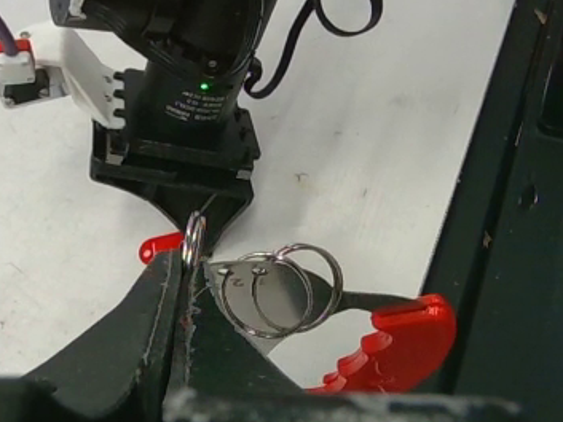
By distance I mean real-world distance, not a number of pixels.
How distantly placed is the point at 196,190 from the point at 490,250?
0.199m

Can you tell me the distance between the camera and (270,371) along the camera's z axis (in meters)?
0.083

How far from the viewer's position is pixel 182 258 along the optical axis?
140 millimetres

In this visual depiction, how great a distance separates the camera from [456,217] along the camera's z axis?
44.5cm

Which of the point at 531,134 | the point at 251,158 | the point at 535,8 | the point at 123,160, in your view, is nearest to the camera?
the point at 123,160

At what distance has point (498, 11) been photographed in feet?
1.734

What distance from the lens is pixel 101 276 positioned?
0.457 meters

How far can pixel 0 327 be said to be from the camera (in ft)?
1.468

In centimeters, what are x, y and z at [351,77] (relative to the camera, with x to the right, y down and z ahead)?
(5.6, -10.8, 51.7)

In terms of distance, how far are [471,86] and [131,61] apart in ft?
0.958

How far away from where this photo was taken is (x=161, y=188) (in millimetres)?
363

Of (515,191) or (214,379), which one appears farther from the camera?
(515,191)

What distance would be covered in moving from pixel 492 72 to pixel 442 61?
1.48 inches

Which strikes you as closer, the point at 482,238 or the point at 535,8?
the point at 482,238

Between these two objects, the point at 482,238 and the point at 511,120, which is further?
the point at 511,120

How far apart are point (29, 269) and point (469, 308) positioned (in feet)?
1.044

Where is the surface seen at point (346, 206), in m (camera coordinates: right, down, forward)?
(0.046, -0.004, 0.458)

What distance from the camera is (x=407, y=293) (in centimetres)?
42.0

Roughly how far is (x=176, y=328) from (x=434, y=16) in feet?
1.626

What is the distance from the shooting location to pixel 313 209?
461 mm

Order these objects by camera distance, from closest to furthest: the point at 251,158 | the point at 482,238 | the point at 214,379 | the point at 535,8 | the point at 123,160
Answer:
1. the point at 214,379
2. the point at 123,160
3. the point at 251,158
4. the point at 482,238
5. the point at 535,8

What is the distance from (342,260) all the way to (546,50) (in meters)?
0.233

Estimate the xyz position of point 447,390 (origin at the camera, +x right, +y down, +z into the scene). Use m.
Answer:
(0.097, 0.107, 0.388)
